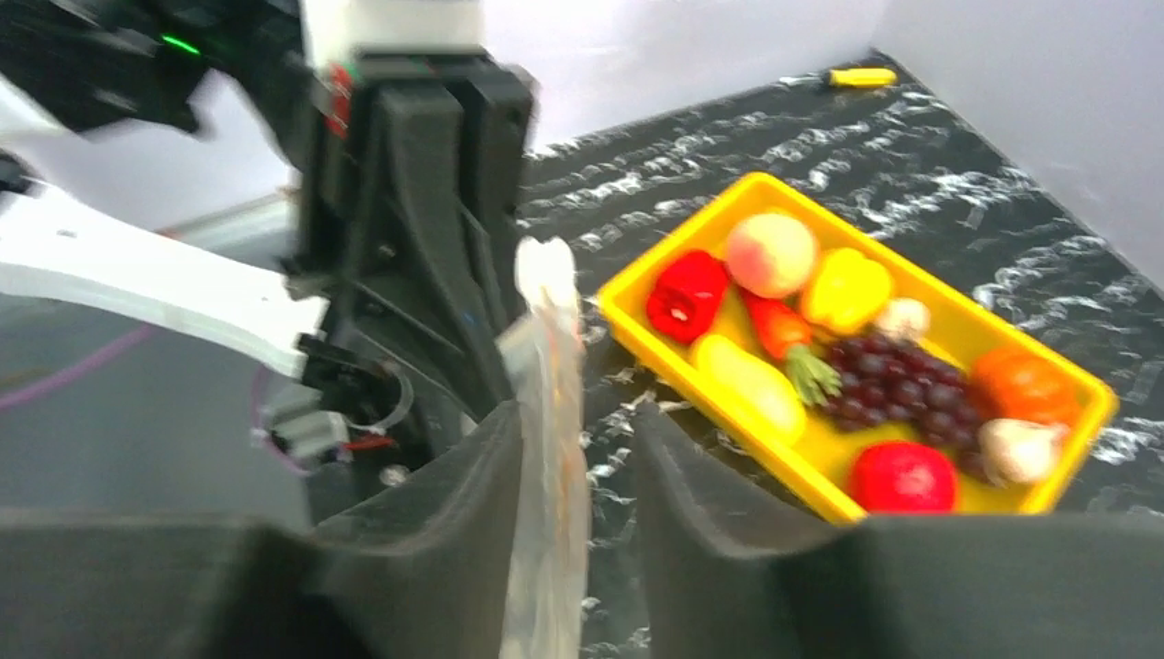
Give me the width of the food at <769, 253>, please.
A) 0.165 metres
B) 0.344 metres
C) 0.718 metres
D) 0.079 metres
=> D) 0.079 metres
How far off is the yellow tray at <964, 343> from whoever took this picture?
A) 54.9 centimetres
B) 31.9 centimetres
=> A) 54.9 centimetres
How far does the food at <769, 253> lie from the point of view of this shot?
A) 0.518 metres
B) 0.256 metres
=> A) 0.518 metres
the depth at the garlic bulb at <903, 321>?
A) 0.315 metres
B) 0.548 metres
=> B) 0.548 metres
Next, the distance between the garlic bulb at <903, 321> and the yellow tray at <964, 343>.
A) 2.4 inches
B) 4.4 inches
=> A) 2.4 inches
